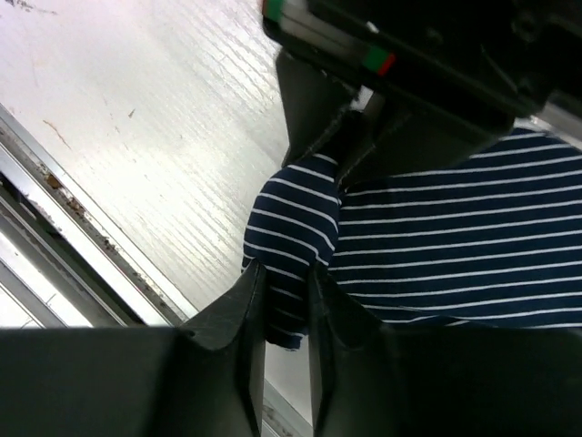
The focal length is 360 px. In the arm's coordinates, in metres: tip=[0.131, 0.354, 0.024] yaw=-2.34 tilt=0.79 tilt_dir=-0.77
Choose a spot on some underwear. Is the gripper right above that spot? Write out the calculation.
Underwear: at (455, 246)
Going straight down, the gripper lands at: (282, 262)
Error right in the picture ≈ 0.077 m
Error up in the picture ≈ 0.005 m
Picture right, in the arm's axes = (cos(yaw), sin(yaw)) = (cos(-2.34), sin(-2.34)) = (-0.696, -0.718)
Picture up, in the arm's axes = (-sin(yaw), cos(yaw)) = (0.718, -0.696)
Move = error right * picture right + error up * picture up = 0.077 * (-0.696, -0.718) + 0.005 * (0.718, -0.696) = (-0.050, -0.059) m
Goal = tip + move = (0.131, 0.354) + (-0.050, -0.059) = (0.081, 0.295) m
Length of the move = sqrt((-0.050)^2 + (-0.059)^2) = 0.077 m
Lined up (within 0.02 m)? 0.077 >= 0.02, so no
